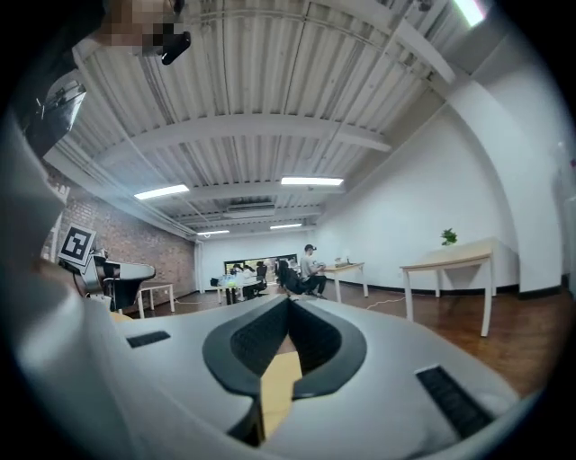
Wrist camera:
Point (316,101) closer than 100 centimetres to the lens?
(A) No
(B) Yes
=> A
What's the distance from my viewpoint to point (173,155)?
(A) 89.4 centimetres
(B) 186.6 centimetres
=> B
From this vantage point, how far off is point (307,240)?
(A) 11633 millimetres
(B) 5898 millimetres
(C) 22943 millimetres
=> B
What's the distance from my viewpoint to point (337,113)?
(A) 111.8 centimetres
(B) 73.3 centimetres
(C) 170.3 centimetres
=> C
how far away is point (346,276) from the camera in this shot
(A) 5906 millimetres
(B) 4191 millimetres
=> B
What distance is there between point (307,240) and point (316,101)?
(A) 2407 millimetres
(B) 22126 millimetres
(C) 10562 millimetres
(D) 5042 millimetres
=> D
